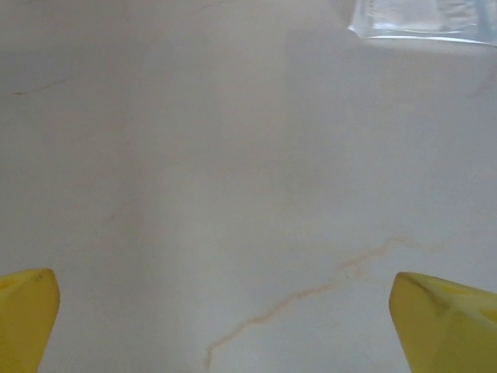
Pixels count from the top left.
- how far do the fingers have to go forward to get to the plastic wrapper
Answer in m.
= 0.231
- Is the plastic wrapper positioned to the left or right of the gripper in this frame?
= right
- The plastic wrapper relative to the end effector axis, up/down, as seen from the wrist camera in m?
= up 0.064
